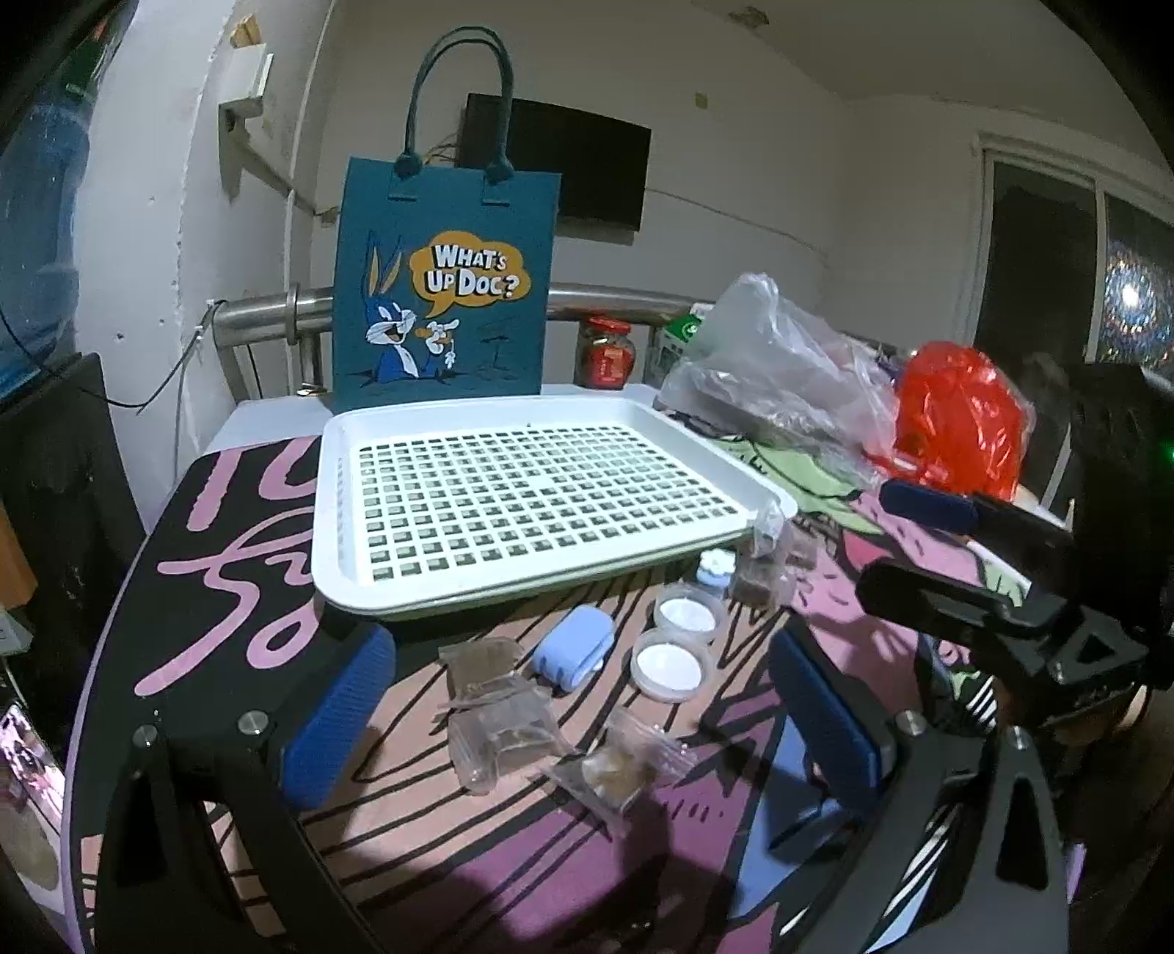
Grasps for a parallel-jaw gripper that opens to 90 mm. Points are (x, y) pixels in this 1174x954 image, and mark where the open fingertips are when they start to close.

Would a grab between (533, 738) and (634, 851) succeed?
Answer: No

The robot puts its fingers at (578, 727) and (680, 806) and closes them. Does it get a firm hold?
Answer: Yes

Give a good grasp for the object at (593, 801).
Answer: [[536, 823], [683, 727]]

